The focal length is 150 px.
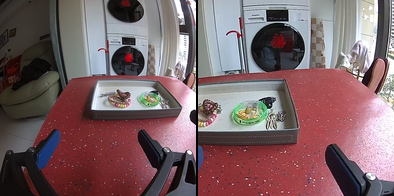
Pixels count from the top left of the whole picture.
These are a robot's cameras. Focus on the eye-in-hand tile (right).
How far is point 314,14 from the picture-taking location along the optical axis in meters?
1.32

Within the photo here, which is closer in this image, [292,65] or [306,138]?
[306,138]

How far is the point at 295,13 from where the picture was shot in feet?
3.76

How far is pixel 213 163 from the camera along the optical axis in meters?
0.20

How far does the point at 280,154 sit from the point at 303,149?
0.04m

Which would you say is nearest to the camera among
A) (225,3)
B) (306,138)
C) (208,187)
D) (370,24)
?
(208,187)

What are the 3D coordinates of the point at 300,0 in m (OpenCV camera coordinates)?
(0.089, -0.866, 1.096)

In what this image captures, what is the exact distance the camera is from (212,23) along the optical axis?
0.97 meters

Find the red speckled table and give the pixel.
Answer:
(267, 190)

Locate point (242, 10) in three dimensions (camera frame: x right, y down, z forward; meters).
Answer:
(-0.423, -0.771, 1.038)

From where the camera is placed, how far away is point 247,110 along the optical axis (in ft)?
1.01

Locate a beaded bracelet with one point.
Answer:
[202, 120]

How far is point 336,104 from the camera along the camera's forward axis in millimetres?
382

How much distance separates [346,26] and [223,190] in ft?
4.28

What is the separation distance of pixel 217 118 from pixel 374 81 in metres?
0.87

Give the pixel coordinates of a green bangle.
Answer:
(249, 113)

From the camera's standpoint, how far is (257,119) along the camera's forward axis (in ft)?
0.93

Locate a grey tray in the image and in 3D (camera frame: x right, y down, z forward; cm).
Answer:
[225, 137], at (-11.9, 6.9, 22.2)

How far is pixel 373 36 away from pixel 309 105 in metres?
1.46

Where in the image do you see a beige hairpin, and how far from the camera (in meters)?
(271, 121), 0.296 meters

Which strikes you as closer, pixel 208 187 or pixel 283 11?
pixel 208 187

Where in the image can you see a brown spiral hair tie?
(209, 106)

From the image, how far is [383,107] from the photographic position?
1.252 ft
